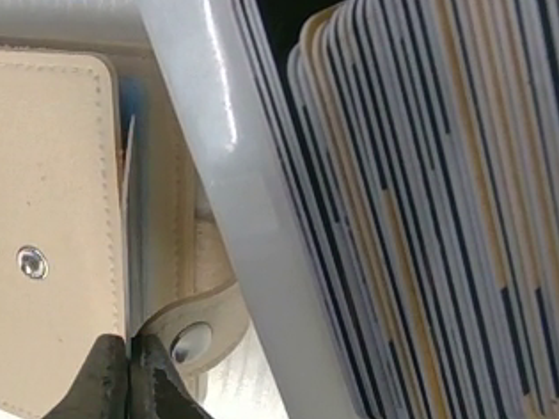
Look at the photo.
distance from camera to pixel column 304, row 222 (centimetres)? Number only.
8.3
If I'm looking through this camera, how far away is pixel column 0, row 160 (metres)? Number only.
0.169
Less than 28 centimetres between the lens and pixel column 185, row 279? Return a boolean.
True
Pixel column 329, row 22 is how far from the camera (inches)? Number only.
2.9
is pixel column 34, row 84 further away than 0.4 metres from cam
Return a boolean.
False
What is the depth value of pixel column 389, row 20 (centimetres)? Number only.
7.3
